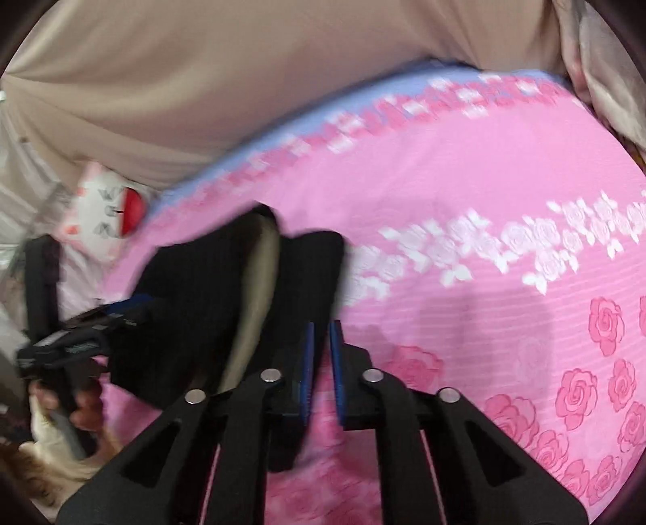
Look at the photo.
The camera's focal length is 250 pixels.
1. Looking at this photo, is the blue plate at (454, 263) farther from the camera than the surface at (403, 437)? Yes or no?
There isn't a blue plate in this view.
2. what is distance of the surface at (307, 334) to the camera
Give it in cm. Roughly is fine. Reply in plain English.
From the viewpoint of this photo, the surface at (307, 334) is 11 centimetres away.
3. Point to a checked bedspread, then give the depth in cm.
I can't answer that: there isn't a checked bedspread in the photo.
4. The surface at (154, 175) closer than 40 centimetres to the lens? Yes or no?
no
